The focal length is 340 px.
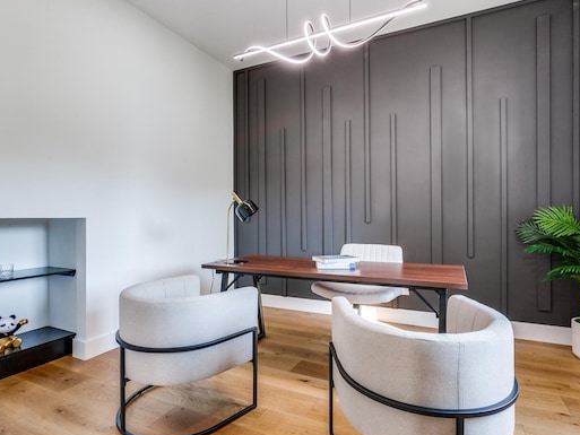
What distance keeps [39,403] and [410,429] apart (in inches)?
80.2

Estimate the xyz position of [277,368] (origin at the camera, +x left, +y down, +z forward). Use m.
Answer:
(0.08, 1.06, 2.39)

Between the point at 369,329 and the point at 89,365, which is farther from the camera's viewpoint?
the point at 89,365

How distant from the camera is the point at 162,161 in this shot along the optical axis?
3248 mm

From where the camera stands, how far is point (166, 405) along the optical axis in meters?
1.93

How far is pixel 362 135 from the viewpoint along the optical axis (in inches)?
136

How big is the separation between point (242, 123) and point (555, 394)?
3.77 meters

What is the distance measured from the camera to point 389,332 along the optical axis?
1.06 metres

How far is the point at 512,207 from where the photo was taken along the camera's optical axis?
2830mm

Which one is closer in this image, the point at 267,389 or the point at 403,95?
the point at 267,389

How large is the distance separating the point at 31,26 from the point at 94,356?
7.75 feet

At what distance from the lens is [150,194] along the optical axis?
314 centimetres

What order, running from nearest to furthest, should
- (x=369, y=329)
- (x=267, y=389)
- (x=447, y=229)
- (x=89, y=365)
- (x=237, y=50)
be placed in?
(x=369, y=329)
(x=267, y=389)
(x=89, y=365)
(x=447, y=229)
(x=237, y=50)

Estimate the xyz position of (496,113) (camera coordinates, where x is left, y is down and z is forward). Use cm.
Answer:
(-179, -90, 288)

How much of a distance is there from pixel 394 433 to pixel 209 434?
0.99 m

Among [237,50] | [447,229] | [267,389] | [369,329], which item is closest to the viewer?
[369,329]

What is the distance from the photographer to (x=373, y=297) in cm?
248

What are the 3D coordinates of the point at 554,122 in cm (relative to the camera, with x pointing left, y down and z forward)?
(-215, -77, 269)

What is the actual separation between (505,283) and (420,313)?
2.56 feet

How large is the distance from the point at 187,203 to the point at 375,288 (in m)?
2.10

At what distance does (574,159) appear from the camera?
8.63 ft

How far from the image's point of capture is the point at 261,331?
3.01m

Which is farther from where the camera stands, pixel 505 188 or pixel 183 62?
pixel 183 62
